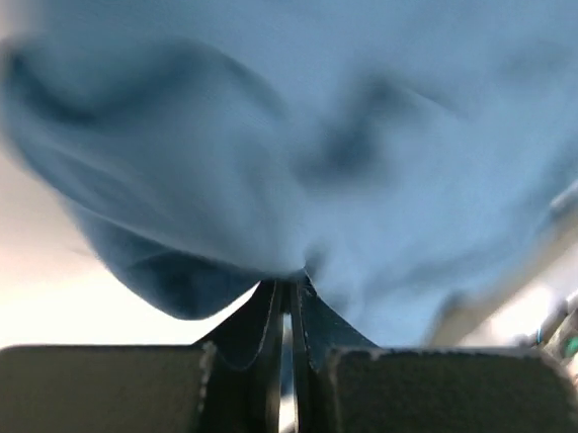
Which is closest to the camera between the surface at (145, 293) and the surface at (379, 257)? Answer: The surface at (145, 293)
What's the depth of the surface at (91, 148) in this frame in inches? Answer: 4.4 in
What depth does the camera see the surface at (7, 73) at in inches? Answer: 3.8 in
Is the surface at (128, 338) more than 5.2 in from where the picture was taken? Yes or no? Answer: Yes
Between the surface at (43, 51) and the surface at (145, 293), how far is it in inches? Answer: 3.4 in
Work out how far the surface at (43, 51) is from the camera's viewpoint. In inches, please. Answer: 3.8 in
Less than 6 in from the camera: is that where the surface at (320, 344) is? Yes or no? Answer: Yes
